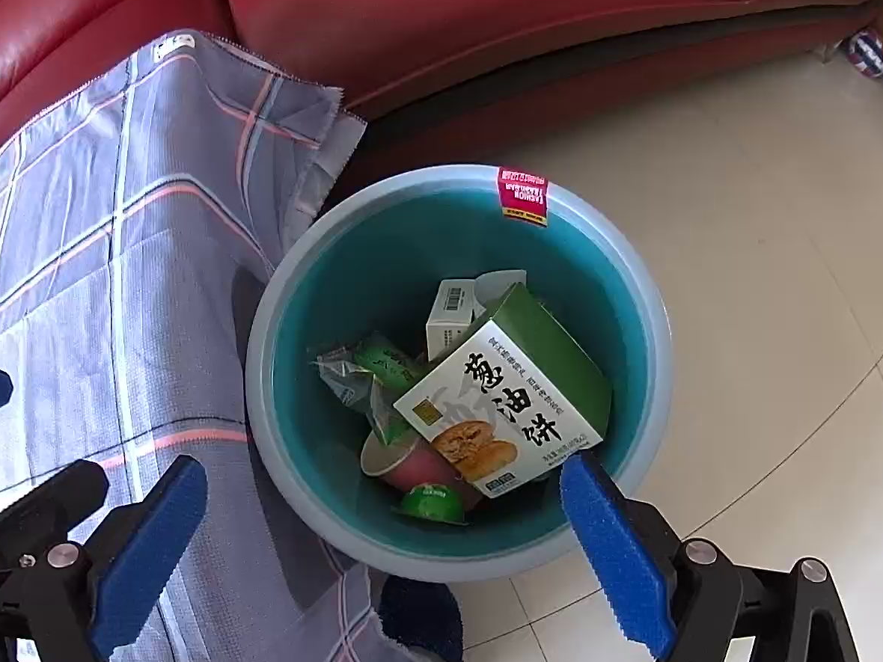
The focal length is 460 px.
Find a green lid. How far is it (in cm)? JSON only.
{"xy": [432, 503], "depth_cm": 28.7}
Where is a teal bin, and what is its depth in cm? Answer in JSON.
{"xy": [638, 271], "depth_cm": 22.1}
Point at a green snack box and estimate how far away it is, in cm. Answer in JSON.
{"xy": [511, 405], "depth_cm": 24.9}
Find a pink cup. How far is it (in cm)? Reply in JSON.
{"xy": [406, 458], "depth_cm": 31.1}
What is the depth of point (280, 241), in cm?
43.1
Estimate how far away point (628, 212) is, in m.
0.68
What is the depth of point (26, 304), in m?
0.26
